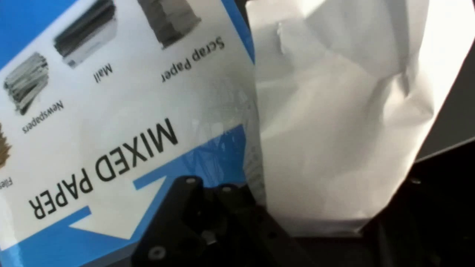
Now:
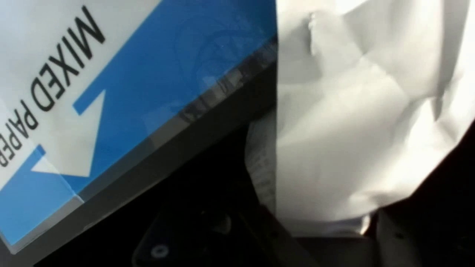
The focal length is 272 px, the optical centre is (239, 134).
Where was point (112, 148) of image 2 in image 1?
hidden
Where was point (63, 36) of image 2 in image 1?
[142, 133]
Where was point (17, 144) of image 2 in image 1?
[62, 201]
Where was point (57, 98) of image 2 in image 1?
[119, 173]
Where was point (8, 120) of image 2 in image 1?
[61, 181]
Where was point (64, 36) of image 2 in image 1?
[143, 133]
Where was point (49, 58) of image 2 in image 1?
[124, 144]
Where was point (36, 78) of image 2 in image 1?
[105, 155]
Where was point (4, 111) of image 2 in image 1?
[61, 173]
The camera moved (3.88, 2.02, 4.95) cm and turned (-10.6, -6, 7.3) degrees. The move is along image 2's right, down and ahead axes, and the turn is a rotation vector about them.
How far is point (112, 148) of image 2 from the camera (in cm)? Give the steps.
In image 1: hidden, so can't triangulate
Depth by eye ≈ 14.3 cm
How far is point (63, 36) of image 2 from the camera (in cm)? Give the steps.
In image 1: (142, 133)
Lens distortion: small
Corrected for the turn = (142, 133) rotated by (10.6, 6, -7.3) degrees = (169, 93)
Disparity in x = 169 - 63 = 106 px
Pixels from centre = 169 - 239 = -70 px
Depth = (focal length * move right - pixels from centre * move ahead) / disparity = (272 * 3.88 - (-70) * 4.95) / 106 = (1055.36 - (-346.5)) / 106 = 1401.86 / 106 = 13.2 cm
